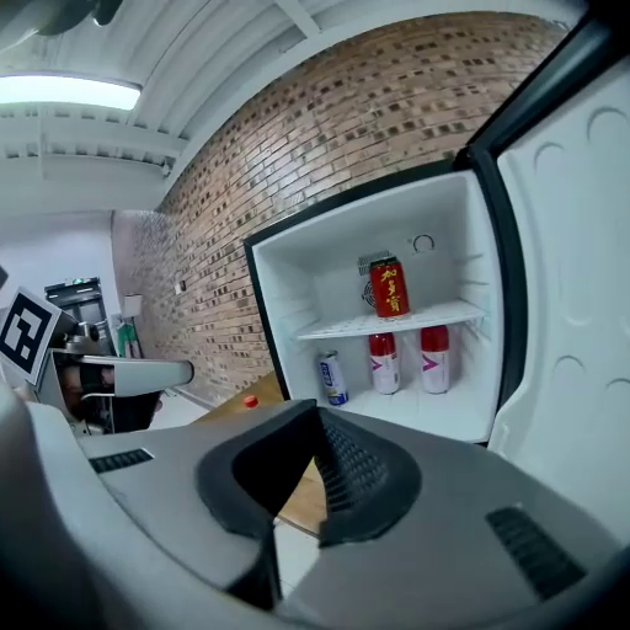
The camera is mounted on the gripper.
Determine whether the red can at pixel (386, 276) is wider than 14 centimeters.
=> No
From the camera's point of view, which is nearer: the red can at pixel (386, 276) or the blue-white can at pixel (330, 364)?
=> The red can
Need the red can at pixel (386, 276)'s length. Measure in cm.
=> About 10.4 centimeters
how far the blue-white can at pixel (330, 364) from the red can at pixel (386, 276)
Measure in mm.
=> About 236 millimeters
